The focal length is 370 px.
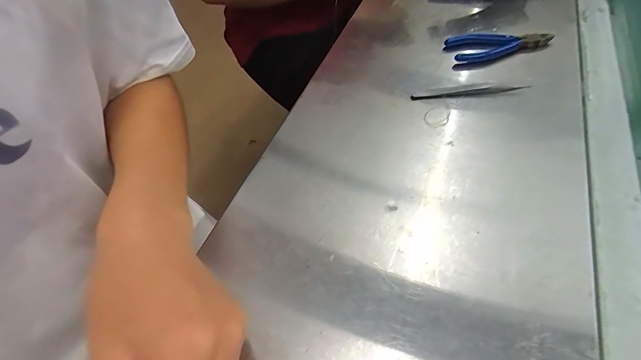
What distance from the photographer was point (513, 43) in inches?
17.44

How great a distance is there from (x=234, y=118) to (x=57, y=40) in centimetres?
115.4

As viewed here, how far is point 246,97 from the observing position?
51.52 inches

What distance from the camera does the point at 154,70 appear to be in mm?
323

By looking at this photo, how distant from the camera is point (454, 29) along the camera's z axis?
0.562 meters

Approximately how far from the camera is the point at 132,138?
11.56 inches

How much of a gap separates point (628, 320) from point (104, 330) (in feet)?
1.075

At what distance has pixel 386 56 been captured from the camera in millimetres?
471

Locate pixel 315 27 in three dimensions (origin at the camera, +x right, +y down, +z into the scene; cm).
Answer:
(-0.8, -27.1, 65.3)

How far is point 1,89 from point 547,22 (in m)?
0.603

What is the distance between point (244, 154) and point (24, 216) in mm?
1172

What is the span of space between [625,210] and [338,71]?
1.065 feet

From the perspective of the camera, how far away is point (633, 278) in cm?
26.1

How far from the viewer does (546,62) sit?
442 millimetres

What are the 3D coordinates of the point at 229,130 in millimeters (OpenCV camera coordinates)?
(-341, -186, 1378)

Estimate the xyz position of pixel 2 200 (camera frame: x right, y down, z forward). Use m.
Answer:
(-0.183, 0.012, 0.212)

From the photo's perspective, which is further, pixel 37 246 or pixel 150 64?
pixel 150 64

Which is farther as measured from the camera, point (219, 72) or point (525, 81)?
point (219, 72)

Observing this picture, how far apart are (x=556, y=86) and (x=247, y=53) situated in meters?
0.594

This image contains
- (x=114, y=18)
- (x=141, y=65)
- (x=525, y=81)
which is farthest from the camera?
(x=525, y=81)

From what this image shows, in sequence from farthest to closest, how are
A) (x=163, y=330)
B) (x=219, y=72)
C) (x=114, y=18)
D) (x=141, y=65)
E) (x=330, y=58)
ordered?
(x=219, y=72), (x=330, y=58), (x=141, y=65), (x=114, y=18), (x=163, y=330)

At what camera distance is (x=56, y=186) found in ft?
0.794
